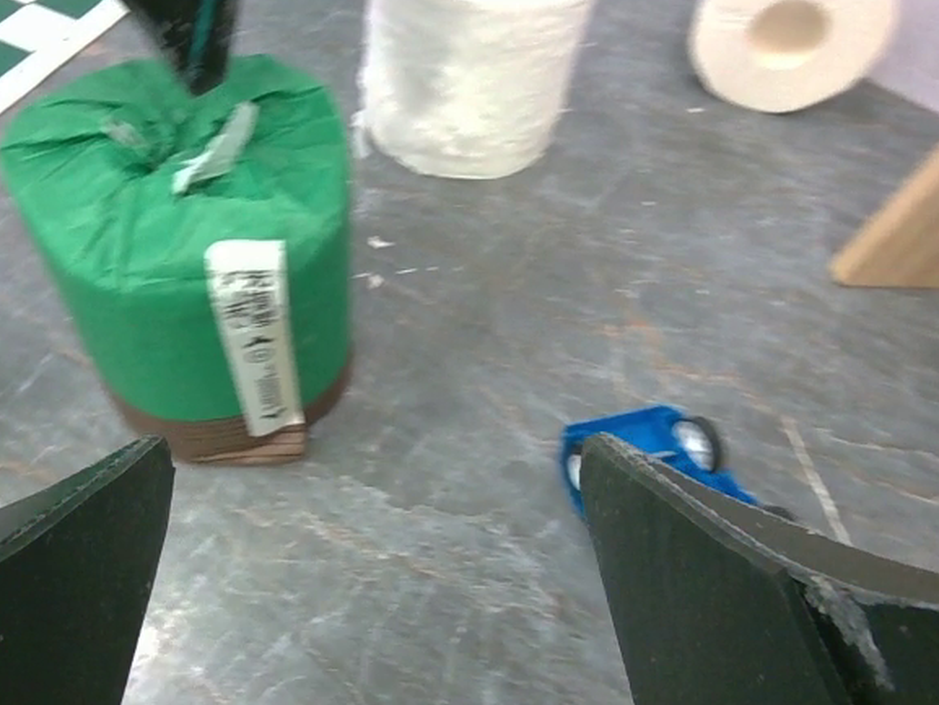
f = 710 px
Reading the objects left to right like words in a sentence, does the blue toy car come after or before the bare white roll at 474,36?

after

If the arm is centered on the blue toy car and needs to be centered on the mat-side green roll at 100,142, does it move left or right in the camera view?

left

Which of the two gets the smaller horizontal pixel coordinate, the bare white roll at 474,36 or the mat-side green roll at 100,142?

the mat-side green roll

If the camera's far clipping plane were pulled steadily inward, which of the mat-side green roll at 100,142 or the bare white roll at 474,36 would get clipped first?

the bare white roll

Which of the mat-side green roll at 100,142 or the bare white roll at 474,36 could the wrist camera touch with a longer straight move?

the bare white roll

